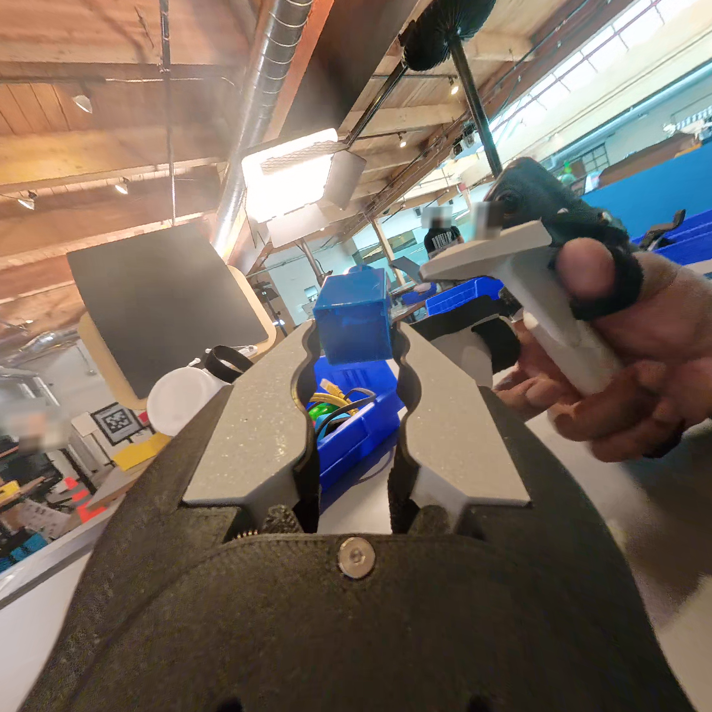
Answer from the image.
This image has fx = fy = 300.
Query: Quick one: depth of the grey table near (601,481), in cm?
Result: 18 cm
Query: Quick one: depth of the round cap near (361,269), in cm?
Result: 16 cm
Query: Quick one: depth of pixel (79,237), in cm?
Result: 359 cm
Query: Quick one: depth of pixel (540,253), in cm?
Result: 13 cm
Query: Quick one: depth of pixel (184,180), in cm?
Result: 394 cm
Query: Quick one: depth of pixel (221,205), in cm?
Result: 375 cm
